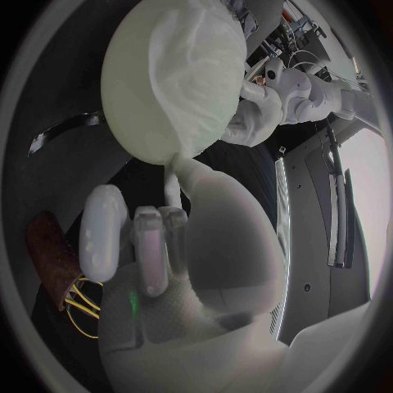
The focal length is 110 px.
> Is the surface at (263,129) more distant from the camera than 40 cm?
nope
> Compared with the surface at (259,181), is the surface at (279,117) closer to the camera?
yep
> Checking: how far is the surface at (280,155) from my camera right now? Use a full sentence.
Judging by eye, the surface at (280,155) is 209.1 cm from the camera.
> how far is the surface at (263,129) from the surface at (263,92) in real life
Use a full sentence.
The surface at (263,92) and the surface at (263,129) sit about 7.5 cm from each other.
> Determine the distance from the surface at (279,117) to the surface at (254,107). Use a full sentence.
The segment joining the surface at (279,117) and the surface at (254,107) has a length of 5.9 cm.
> What's the depth to the surface at (263,92)? Tell me briefly.
The surface at (263,92) sits 13.9 cm from the camera.
